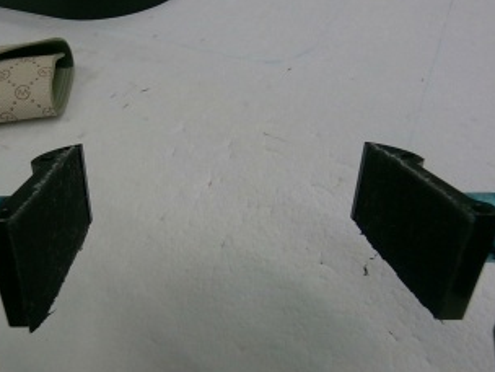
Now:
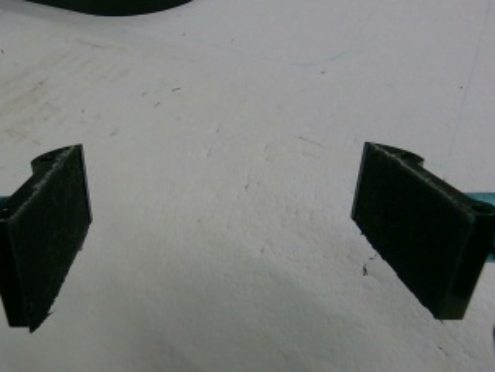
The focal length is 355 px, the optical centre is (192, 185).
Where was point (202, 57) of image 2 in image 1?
[172, 58]
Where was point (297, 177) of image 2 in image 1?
[259, 172]
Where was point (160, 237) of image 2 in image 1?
[123, 236]
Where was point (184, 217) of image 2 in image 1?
[148, 216]
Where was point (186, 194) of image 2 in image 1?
[150, 193]
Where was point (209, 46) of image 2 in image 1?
[179, 47]
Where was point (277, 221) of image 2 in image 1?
[239, 216]
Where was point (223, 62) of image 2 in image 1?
[192, 62]
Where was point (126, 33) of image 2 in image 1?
[97, 36]
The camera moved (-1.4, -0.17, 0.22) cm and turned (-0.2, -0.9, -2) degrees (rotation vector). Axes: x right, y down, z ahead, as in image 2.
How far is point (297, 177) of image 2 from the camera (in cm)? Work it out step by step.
In image 1: (259, 172)
Lens distortion: small
With the camera's turn undone = (259, 172) rotated by (0.2, 0.9, 2) degrees = (265, 173)
Parallax in x = 265 - 297 = -32 px
Pixels from centre = 265 - 192 = 73 px
Depth = (focal length * move right - pixels from centre * move ahead) / parallax = (355 * (-1.4) - 73 * 0.22) / (-32) = (-497 - 16.06) / (-32) = -513.06 / (-32) = 16.0 cm
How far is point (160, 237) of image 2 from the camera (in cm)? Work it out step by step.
In image 1: (123, 236)
Lens distortion: small
With the camera's turn undone = (123, 236) rotated by (0.2, 0.9, 2) degrees = (127, 232)
Parallax in x = 127 - 160 = -33 px
Pixels from centre = 127 - 192 = -65 px
Depth = (focal length * move right - pixels from centre * move ahead) / parallax = (355 * (-1.4) - (-65) * 0.22) / (-33) = (-497 - (-14.3)) / (-33) = -482.7 / (-33) = 14.6 cm
